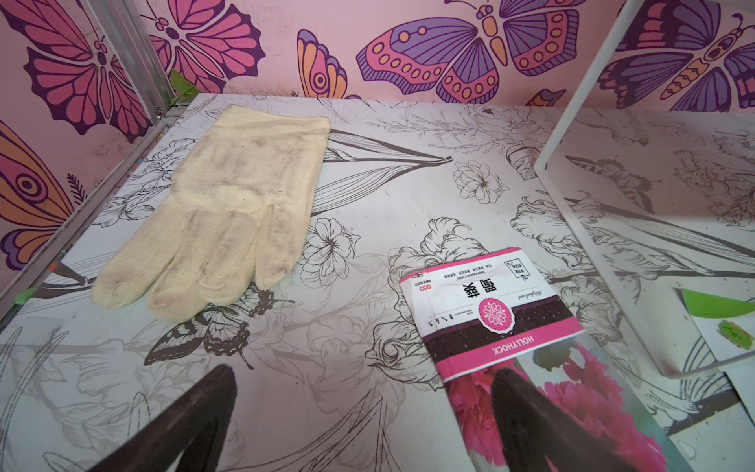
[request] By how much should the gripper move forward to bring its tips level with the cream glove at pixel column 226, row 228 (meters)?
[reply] 0.129 m
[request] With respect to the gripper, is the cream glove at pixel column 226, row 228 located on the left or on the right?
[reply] left
